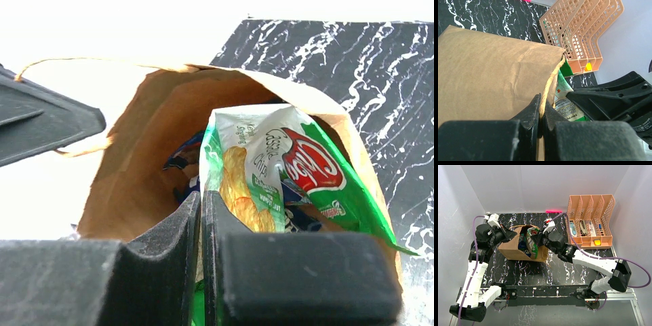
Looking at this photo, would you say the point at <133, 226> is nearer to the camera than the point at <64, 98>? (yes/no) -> No.
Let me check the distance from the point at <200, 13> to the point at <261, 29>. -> 161 millimeters or so.
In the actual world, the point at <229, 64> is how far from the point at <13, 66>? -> My estimate is 450 millimeters.
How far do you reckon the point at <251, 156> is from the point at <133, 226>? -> Just about 184 millimeters.
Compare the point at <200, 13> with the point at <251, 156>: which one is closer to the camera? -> The point at <251, 156> is nearer.
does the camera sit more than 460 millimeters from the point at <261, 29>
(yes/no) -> Yes.
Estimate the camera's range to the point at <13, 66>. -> 466 millimeters.
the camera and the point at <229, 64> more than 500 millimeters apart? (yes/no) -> Yes.
